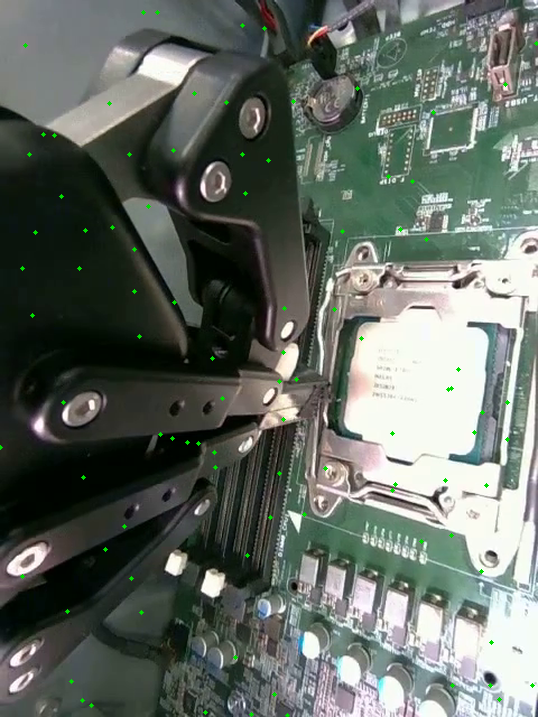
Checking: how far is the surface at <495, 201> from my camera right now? Around 14.4cm
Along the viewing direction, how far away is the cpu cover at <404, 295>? Around 15.0cm
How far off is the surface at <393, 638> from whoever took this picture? Around 13.8cm
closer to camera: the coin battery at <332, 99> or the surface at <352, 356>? The surface at <352, 356>
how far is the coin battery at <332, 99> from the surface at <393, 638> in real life Around 20.0cm
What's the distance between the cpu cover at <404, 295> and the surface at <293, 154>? Around 7.7cm
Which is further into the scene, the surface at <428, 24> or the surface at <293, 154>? The surface at <428, 24>
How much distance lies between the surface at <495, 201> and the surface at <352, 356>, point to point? Around 6.9cm
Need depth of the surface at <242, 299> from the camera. Around 11.0cm
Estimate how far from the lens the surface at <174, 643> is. Around 19.0cm
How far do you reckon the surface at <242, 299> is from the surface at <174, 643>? Around 16.3cm
